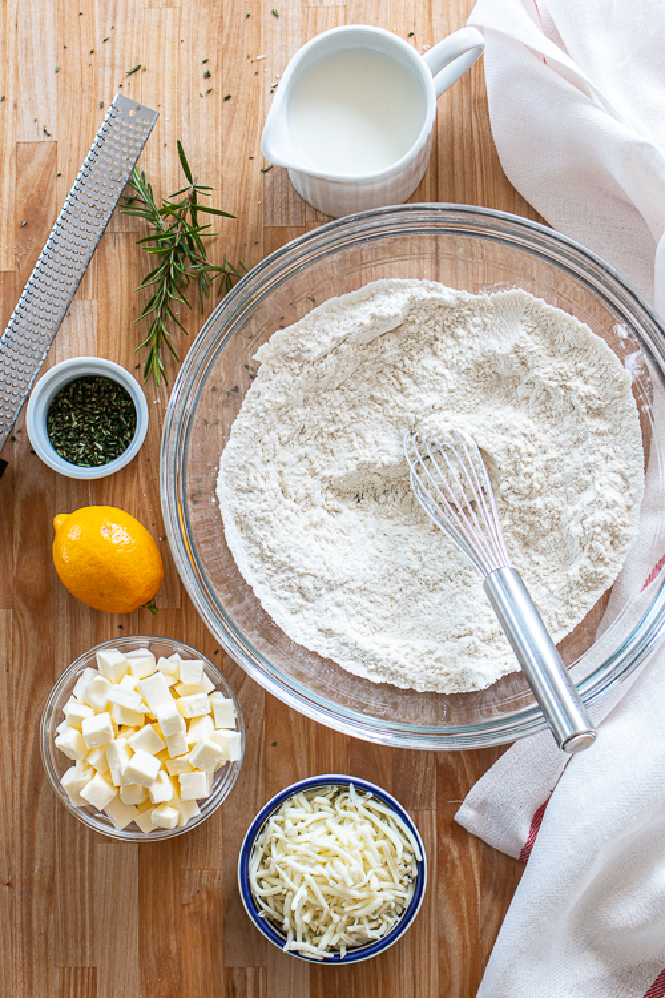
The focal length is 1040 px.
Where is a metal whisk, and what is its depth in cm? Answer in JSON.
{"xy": [503, 584], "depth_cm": 56.3}
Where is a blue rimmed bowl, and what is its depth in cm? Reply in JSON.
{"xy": [271, 928], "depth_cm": 63.2}
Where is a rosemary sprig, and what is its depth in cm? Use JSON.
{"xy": [174, 258], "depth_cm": 65.8}
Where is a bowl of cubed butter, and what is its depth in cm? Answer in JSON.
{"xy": [141, 739], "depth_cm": 62.2}
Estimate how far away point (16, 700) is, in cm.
67.3
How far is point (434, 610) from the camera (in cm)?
63.4
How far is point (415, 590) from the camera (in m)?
0.635
